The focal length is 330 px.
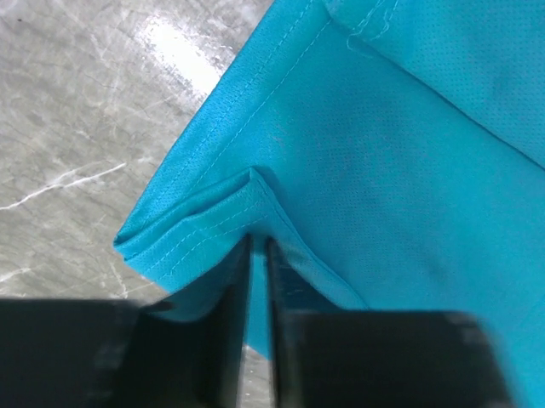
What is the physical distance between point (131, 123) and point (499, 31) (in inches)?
5.39

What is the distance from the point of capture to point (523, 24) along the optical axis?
0.337 feet

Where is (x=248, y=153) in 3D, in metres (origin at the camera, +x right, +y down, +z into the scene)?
(-0.010, -0.022, 0.138)

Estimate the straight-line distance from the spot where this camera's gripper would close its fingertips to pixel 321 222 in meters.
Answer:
0.030

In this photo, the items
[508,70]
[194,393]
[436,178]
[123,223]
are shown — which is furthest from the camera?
[123,223]

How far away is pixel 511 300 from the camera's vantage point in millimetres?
161

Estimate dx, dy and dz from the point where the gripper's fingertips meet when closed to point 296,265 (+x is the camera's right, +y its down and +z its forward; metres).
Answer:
(0.018, 0.011, 0.009)

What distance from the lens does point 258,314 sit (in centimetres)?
18.0

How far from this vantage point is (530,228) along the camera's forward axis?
0.463ft

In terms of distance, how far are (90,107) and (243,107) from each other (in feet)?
0.215

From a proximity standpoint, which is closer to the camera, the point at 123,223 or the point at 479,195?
the point at 479,195

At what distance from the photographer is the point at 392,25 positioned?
106 millimetres

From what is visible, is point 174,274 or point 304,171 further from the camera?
point 174,274

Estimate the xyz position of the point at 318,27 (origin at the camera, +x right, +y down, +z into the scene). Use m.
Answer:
(0.016, -0.060, 0.112)

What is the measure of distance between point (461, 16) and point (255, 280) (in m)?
0.135

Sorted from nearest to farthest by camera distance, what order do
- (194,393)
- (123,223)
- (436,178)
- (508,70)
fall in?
1. (194,393)
2. (508,70)
3. (436,178)
4. (123,223)

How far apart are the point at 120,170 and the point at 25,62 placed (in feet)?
0.177

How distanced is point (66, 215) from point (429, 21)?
0.177 m

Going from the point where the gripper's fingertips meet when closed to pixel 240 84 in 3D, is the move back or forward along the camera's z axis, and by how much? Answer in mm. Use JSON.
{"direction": "back", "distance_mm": 26}

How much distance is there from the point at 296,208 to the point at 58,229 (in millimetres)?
125

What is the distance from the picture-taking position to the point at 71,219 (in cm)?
16.8

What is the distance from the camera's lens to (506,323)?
0.169 m

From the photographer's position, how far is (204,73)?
127mm

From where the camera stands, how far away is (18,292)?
20.0 cm

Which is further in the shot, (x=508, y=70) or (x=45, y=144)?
(x=45, y=144)

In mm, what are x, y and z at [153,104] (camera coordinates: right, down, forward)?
(-48, -41, 135)

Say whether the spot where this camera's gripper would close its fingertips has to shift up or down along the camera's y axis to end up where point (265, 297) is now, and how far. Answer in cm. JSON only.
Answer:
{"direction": "down", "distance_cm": 3.1}
